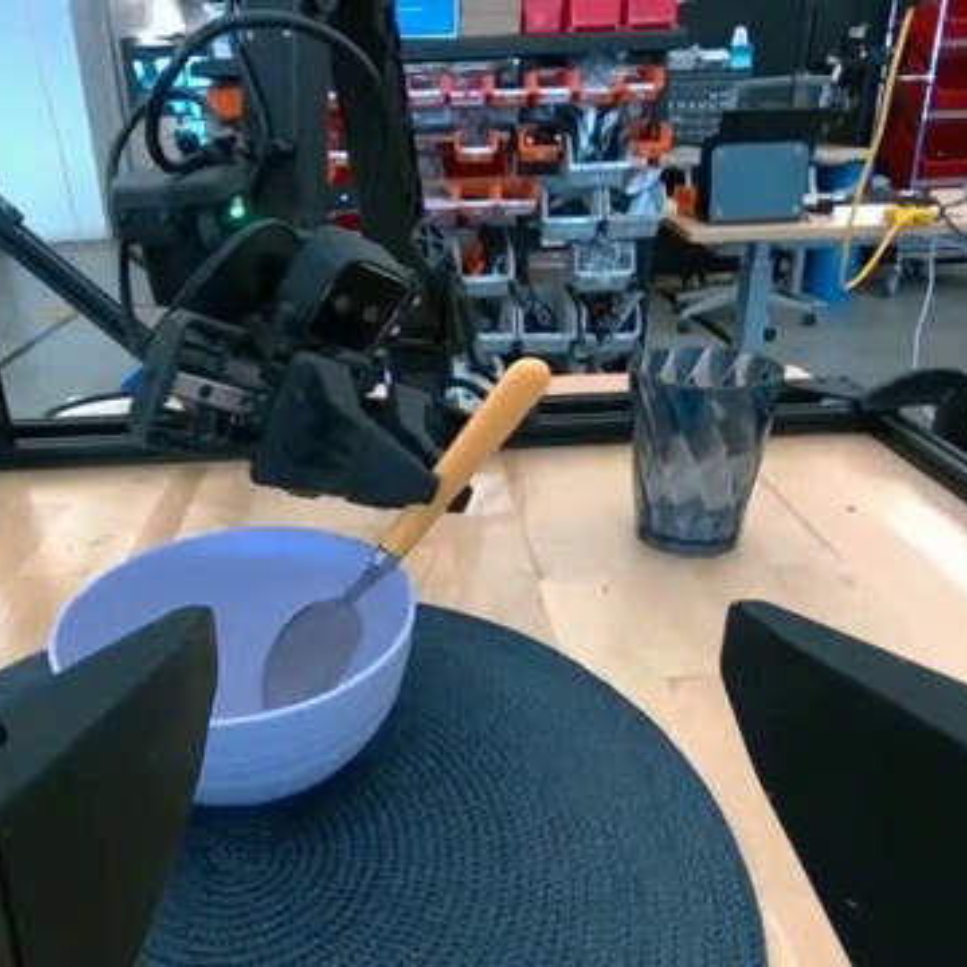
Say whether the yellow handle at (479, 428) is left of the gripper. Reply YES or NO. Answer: NO
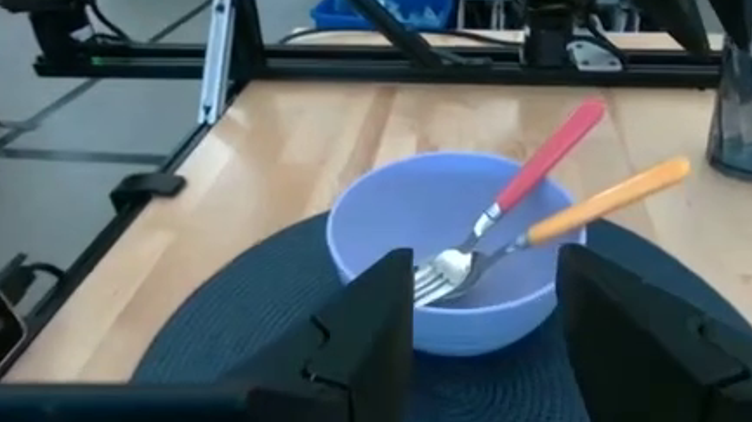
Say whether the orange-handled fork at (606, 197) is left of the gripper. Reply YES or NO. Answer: NO
